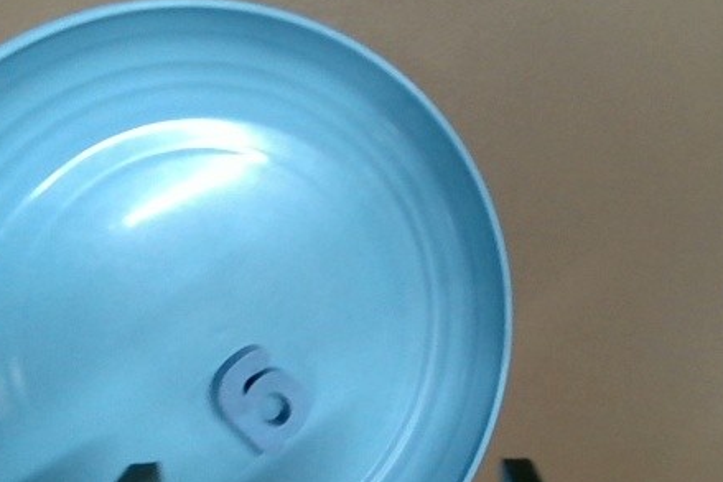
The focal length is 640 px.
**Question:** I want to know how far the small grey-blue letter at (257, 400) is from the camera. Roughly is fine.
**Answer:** approx. 20 centimetres

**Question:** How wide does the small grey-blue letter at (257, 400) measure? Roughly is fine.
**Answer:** approx. 2 centimetres

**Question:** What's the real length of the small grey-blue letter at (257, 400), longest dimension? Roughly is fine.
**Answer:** approx. 3 centimetres

